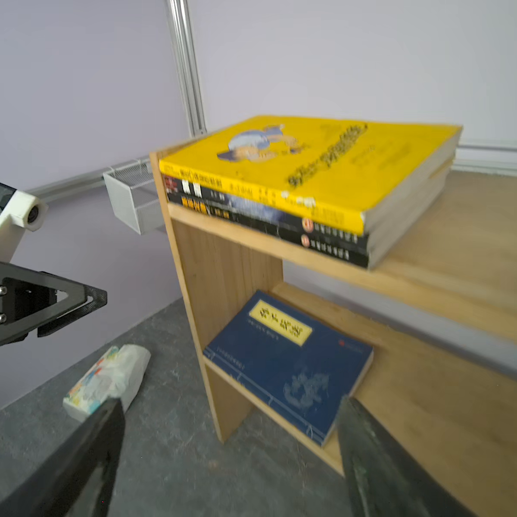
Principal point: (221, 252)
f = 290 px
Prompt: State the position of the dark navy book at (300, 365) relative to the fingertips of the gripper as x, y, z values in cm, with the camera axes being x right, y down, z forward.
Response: 9.1, 8.5, 26.9

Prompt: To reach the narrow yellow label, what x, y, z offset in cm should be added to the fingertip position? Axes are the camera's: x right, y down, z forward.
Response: 5.4, 4.0, 34.4

